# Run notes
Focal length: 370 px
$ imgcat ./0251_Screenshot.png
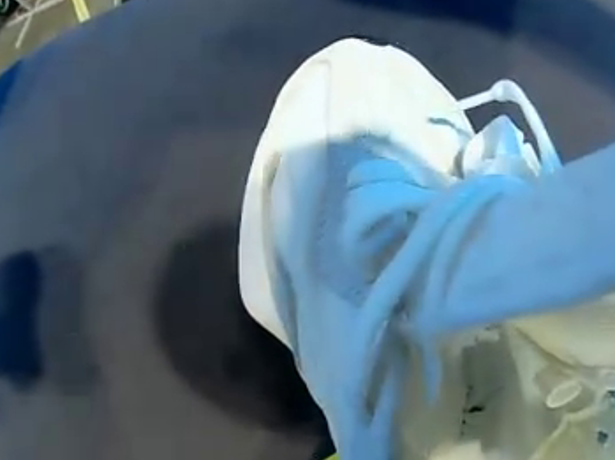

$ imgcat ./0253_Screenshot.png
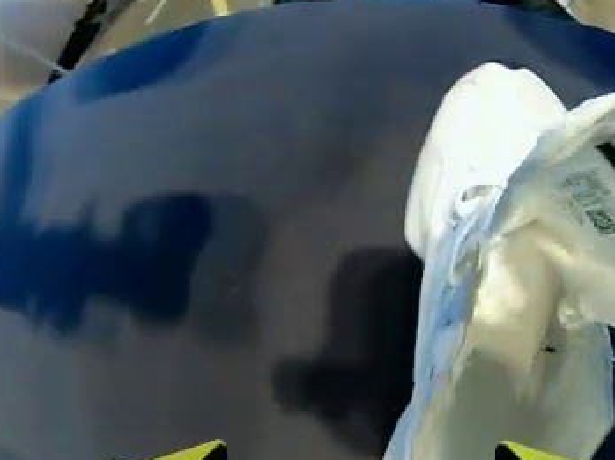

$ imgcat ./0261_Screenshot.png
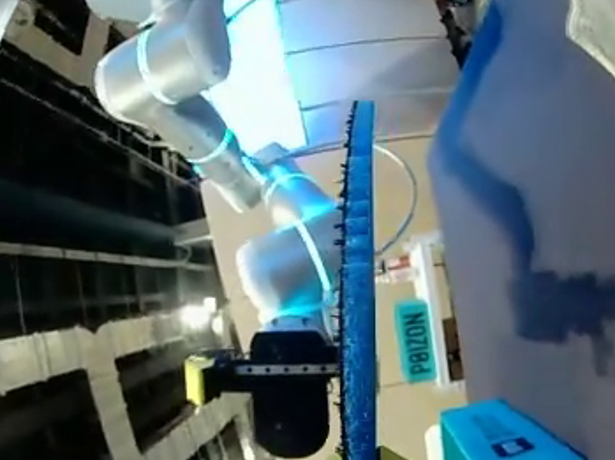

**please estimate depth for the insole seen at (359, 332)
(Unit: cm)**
Roughly 8.2 cm from the viewpoint.

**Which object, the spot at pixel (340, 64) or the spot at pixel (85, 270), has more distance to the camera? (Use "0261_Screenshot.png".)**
The spot at pixel (85, 270) is further.

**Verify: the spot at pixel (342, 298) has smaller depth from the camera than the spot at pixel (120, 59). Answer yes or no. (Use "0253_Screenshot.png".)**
Yes.

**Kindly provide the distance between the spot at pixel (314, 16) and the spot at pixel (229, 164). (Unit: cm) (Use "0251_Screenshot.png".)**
I get 11.2 cm.

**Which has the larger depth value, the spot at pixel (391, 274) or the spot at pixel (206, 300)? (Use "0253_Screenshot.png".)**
The spot at pixel (206, 300) is farther.

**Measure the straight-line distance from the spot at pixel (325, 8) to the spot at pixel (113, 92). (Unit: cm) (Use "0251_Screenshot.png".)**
Somewhere around 15.1 cm.

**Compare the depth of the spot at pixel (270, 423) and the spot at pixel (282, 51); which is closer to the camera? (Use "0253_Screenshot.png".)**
The closer one is the spot at pixel (270, 423).

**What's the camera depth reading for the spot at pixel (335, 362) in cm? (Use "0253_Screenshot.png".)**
It's about 21.6 cm away.

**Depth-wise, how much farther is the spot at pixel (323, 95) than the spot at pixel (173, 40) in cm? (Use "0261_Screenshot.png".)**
Around 196.8 cm, I think.

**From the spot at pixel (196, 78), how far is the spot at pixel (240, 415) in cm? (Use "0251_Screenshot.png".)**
They're about 20.6 cm apart.

